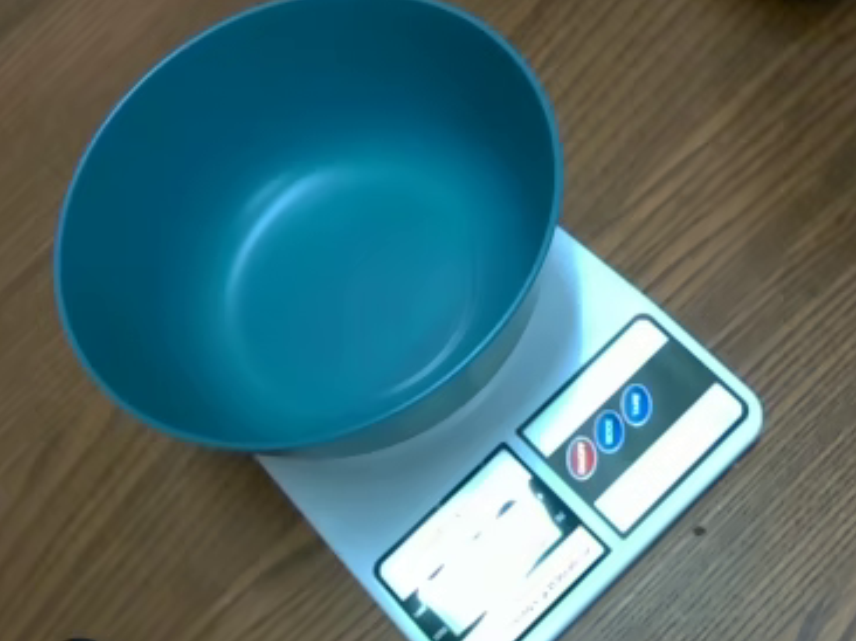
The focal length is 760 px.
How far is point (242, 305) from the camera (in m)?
0.302
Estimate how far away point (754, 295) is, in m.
0.308
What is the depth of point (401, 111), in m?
0.293
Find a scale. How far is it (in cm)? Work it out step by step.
Pixel: (487, 520)
Endpoints: (366, 587), (670, 321)
Size in pixels = √((670 − 366)² + (587 − 321)²) = 404 px
Actual size ≈ 15.1 cm
Depth = focal length × actual size ÷ size in pixels = 760 × 15.1 ÷ 404 = 28.4 cm
